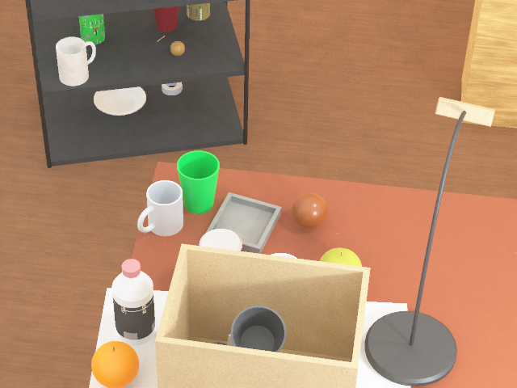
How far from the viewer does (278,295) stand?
6.636 feet

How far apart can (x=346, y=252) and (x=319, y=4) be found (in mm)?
1979

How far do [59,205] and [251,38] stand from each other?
904 millimetres

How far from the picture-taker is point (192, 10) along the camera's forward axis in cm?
349.2

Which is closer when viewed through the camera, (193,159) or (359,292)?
(359,292)

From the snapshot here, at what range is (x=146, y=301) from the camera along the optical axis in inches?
80.90

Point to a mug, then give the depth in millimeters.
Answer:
(163, 208), 2253 millimeters

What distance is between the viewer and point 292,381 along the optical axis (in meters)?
1.862

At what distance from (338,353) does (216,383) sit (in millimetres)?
287

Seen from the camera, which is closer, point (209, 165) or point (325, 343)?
point (325, 343)

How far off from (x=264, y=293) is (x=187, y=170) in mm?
399

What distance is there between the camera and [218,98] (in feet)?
12.020

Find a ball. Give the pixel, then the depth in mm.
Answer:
[309, 210], 2280 mm

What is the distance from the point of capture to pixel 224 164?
348.8 centimetres

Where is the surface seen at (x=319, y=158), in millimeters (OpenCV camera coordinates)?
(171, -98, 3512)

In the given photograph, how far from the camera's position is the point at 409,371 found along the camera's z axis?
2.070 meters

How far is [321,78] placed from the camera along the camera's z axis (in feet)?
12.360

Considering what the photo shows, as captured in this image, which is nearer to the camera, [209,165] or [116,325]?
[116,325]

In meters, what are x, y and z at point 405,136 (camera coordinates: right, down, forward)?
(0.421, -0.165, 3.588)
